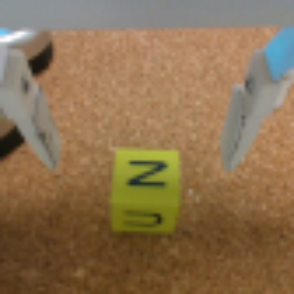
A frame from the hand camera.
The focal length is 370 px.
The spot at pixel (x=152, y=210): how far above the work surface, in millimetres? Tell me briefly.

It's 26 millimetres up.

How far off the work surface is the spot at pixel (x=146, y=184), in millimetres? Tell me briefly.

Its height is 33 millimetres.

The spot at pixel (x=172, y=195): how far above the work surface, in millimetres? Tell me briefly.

Its height is 33 millimetres.

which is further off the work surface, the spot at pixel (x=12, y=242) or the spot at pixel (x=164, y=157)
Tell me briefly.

It's the spot at pixel (x=164, y=157).

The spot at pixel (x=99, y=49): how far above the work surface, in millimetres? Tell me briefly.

Its height is 0 millimetres.

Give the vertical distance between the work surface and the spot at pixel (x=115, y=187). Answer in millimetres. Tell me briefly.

It's 34 millimetres up.

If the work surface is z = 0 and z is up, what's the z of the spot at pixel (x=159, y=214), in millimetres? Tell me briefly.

Its height is 23 millimetres.

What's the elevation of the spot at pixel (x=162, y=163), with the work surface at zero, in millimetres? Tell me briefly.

It's 34 millimetres up.

